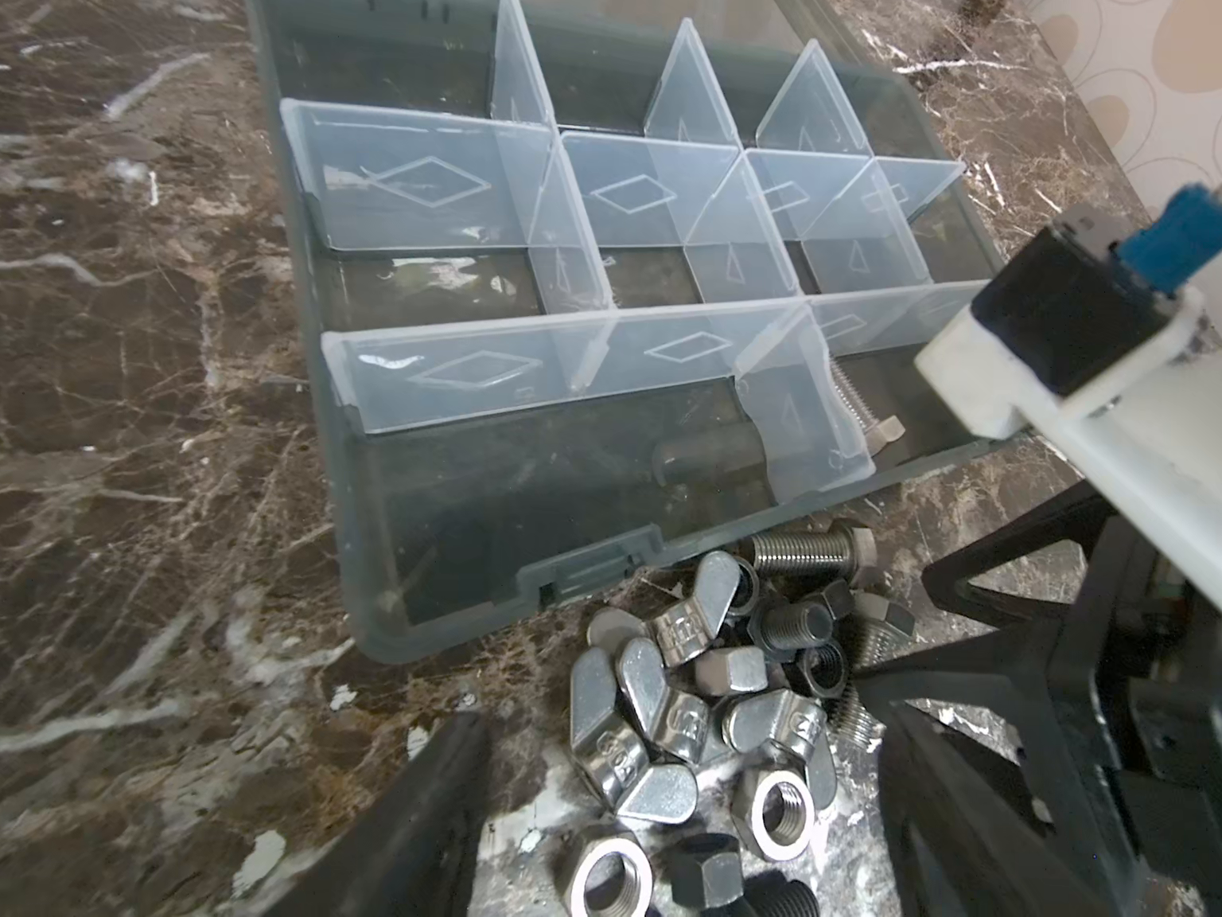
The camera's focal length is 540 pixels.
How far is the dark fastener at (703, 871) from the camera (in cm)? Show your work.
Physical span ≈ 2.1 cm
Endpoints: (666, 874), (741, 868)
Span in the image = √((741 − 666)² + (874 − 868)²) = 75 px
Distance = focal length × physical span ÷ span in the image = 540 × 2.1 ÷ 75 = 15.1 cm
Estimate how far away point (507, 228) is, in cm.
20.4
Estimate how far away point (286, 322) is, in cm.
17.4
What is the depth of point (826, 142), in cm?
25.5
